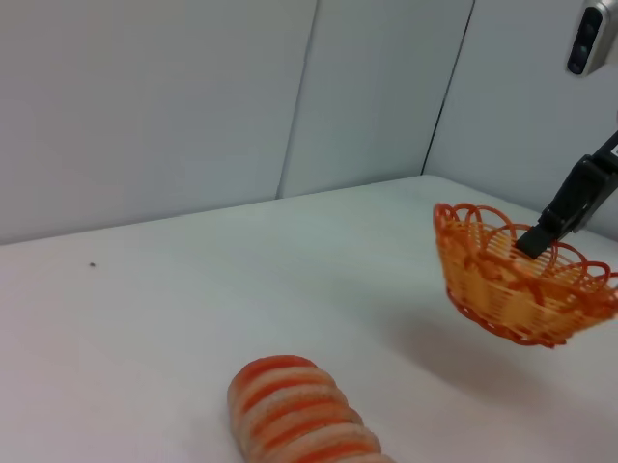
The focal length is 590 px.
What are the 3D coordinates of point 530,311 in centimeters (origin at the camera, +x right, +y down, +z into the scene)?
(13.5, 4.6, 35.2)

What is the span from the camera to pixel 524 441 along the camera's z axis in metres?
0.361

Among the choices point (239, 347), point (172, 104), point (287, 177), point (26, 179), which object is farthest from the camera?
point (287, 177)

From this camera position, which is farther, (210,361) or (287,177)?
(287,177)

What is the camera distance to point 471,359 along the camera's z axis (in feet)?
1.442

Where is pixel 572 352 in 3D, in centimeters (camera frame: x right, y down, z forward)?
(22.0, 9.7, 48.5)

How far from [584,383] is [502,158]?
528mm

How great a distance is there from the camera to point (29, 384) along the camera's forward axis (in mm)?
312

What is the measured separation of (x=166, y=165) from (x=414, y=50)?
41.8cm

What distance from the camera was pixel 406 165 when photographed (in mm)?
912

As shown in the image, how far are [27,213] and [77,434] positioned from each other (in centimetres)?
21.8

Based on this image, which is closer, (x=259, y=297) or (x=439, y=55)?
(x=259, y=297)

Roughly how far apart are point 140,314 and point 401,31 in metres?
0.522

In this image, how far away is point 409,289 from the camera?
1.744 feet

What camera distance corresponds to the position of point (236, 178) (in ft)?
2.010

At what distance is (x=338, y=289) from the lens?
497mm

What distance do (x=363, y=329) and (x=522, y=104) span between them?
0.576m

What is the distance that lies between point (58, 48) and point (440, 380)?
34.9 centimetres

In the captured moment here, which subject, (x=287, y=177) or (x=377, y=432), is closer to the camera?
(x=377, y=432)

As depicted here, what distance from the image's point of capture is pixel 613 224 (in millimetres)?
853

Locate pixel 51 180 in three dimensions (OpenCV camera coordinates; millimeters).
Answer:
(-190, -41, 450)

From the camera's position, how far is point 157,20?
1.520 feet

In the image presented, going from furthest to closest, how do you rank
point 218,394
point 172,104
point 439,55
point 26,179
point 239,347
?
point 439,55
point 172,104
point 26,179
point 239,347
point 218,394
